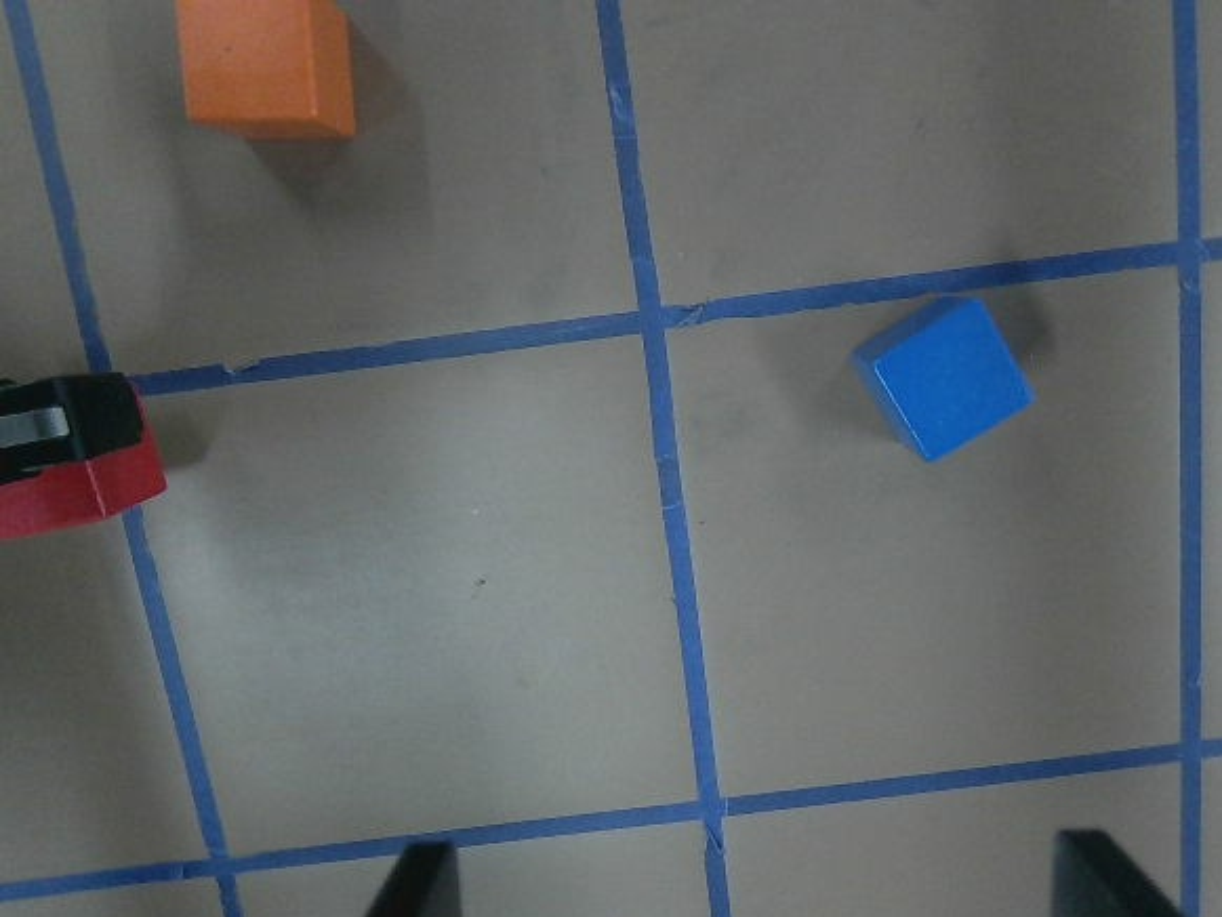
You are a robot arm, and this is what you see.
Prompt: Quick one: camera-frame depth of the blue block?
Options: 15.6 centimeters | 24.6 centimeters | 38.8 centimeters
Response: 38.8 centimeters

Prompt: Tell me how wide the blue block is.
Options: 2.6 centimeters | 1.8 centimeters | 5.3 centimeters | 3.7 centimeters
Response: 5.3 centimeters

